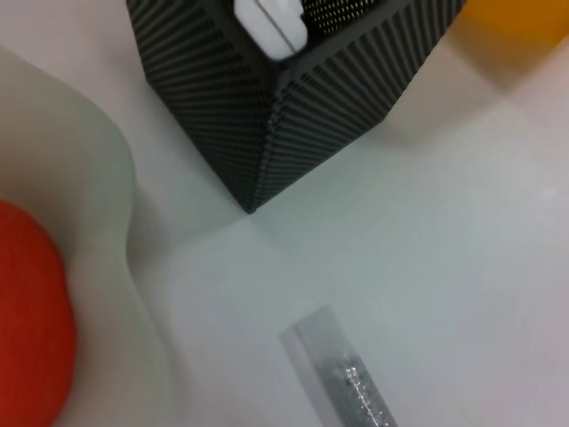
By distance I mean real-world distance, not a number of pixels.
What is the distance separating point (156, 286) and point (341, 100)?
0.10 metres

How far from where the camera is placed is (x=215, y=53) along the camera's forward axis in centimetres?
13.1

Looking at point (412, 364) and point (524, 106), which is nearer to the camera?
point (412, 364)

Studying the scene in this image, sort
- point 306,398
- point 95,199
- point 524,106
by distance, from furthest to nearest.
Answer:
1. point 524,106
2. point 306,398
3. point 95,199

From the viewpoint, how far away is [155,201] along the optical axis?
21.0 cm

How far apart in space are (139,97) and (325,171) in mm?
82

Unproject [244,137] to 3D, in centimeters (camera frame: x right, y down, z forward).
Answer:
(-1.0, -2.2, 15.3)

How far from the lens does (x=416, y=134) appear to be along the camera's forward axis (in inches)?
9.02

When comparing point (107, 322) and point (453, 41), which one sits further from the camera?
point (453, 41)

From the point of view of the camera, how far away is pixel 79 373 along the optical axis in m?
0.16

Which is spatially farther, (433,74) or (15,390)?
(433,74)

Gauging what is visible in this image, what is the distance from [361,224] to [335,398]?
6.7cm

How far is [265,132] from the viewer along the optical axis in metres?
0.14

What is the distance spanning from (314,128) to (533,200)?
115 millimetres

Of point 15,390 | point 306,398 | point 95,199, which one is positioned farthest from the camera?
point 306,398

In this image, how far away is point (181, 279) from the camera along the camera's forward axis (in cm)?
20.3

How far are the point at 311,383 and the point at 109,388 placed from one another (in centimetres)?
7.4

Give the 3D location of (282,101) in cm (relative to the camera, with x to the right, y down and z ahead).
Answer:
(0.1, -2.6, 12.3)

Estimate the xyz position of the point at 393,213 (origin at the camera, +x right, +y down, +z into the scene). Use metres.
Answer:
(0.046, -0.001, 0.218)

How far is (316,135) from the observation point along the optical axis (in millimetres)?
174

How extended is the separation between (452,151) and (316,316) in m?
0.09

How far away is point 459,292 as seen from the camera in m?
0.21

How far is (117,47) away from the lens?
0.741 feet
